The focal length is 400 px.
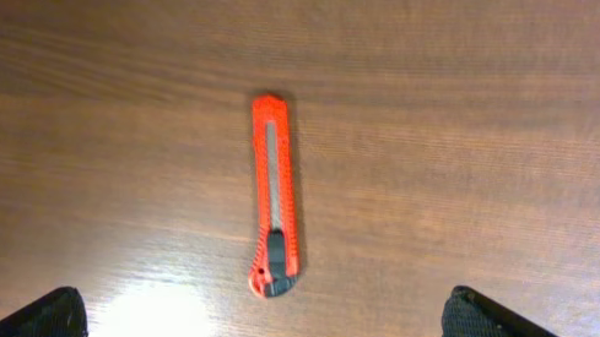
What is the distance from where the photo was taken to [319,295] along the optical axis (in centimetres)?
29.9

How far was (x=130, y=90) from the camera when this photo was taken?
11.99 inches

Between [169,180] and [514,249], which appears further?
[169,180]

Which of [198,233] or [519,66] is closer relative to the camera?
[519,66]

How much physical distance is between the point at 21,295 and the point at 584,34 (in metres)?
0.483

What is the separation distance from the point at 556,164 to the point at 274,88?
189mm

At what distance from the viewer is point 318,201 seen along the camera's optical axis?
29.0 centimetres

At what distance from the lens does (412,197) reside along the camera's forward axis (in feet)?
0.915

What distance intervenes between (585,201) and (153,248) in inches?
12.05

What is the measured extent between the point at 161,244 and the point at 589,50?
0.322 metres

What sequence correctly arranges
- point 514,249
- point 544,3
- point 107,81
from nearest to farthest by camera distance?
point 544,3 < point 514,249 < point 107,81

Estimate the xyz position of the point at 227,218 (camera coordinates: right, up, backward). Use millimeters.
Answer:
(-56, -39, -304)

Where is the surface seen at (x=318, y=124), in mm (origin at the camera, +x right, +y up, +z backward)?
(12, 31, -283)

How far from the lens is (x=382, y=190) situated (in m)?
0.282

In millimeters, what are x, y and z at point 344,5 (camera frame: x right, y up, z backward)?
(29, 110, -271)

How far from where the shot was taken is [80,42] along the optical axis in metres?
0.307

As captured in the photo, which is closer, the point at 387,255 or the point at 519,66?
the point at 519,66

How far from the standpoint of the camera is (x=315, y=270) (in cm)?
29.7

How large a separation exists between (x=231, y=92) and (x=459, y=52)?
0.157m

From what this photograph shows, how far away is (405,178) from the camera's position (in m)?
0.278

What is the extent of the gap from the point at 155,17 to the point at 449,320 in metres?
0.288

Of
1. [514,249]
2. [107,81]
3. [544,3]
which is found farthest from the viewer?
[107,81]

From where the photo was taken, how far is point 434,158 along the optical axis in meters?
0.273
